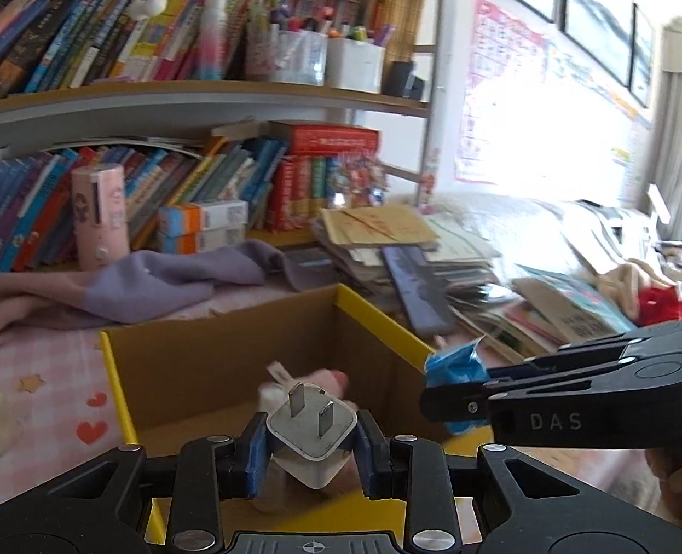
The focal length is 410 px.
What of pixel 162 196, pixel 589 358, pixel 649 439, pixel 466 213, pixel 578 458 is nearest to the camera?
pixel 649 439

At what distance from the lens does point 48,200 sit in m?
0.529

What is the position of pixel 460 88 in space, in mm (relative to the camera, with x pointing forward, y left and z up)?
(1216, -398, 631)

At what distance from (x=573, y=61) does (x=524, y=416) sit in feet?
6.719

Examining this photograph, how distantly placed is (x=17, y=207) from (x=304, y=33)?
54.1 centimetres

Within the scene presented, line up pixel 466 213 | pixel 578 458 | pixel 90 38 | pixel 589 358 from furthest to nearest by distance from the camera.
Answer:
pixel 466 213
pixel 90 38
pixel 578 458
pixel 589 358

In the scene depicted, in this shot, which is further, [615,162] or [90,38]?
[615,162]

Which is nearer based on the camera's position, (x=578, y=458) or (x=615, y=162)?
(x=578, y=458)

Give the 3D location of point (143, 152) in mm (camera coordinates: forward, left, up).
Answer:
(605, 324, 216)

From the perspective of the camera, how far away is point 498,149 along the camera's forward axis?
4.661ft

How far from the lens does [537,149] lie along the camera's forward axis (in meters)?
1.567

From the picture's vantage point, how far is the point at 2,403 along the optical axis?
273 millimetres

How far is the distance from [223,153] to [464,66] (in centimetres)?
92.5

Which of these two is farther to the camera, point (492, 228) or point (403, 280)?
point (492, 228)

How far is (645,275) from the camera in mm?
1361

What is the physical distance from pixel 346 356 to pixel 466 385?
25.2cm

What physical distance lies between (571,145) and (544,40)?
1.898 feet

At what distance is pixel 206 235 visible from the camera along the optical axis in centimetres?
66.1

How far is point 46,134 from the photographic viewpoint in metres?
0.604

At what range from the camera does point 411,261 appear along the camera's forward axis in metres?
0.626

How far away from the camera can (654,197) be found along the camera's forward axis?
1.425 m

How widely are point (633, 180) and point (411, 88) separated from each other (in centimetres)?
267.0

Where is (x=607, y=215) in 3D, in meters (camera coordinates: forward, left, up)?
(1.908, -1.475, 0.377)
